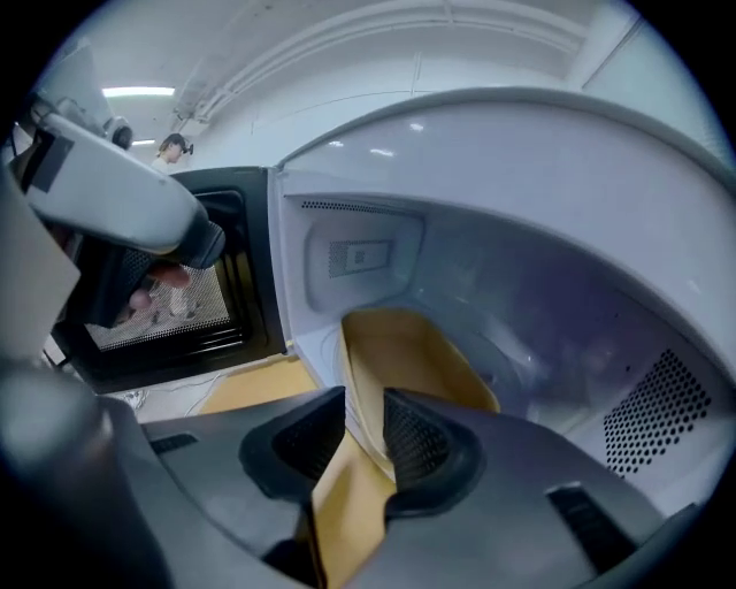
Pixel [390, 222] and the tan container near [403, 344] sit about 184 mm from each other.
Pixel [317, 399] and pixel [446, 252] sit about 306 mm from each other.
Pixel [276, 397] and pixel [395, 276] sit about 278 mm from each other.
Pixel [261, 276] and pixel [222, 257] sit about 46 mm from each other.
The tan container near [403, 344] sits 187 mm from the camera.
